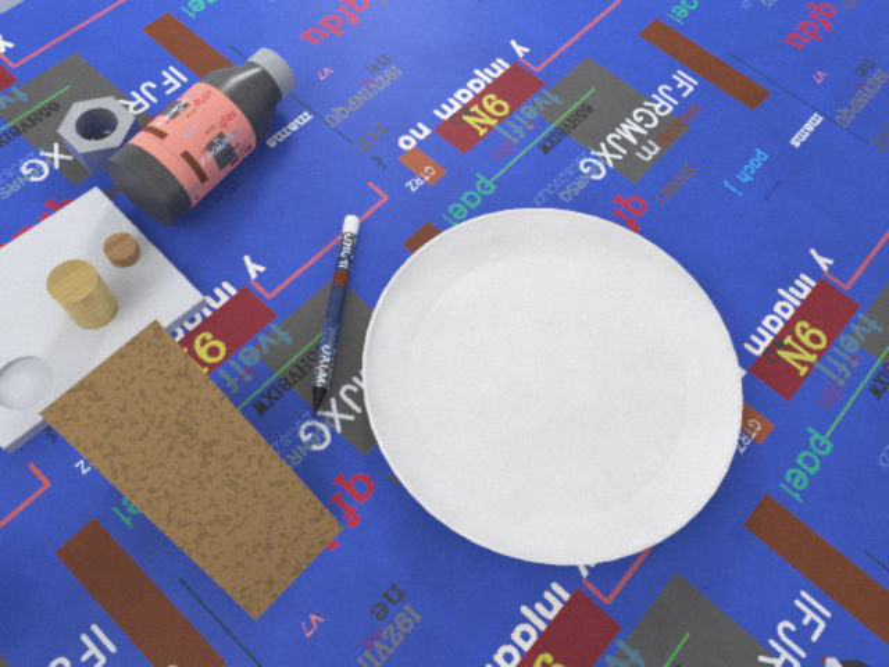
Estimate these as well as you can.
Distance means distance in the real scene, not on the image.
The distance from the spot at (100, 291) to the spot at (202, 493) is 12.4 cm.
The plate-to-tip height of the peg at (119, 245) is 0.9 cm.
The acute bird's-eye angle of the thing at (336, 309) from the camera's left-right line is 84°.
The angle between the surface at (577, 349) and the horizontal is 0°.
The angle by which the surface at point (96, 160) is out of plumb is 0°.
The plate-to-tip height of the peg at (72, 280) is 3.2 cm.
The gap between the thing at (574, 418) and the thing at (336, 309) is 2.0 cm.
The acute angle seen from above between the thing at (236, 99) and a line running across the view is 55°.
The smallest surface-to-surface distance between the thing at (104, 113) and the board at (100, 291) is 1.5 cm.
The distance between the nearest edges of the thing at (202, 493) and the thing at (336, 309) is 2.9 cm.
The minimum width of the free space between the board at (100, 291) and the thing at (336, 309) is 6.6 cm.
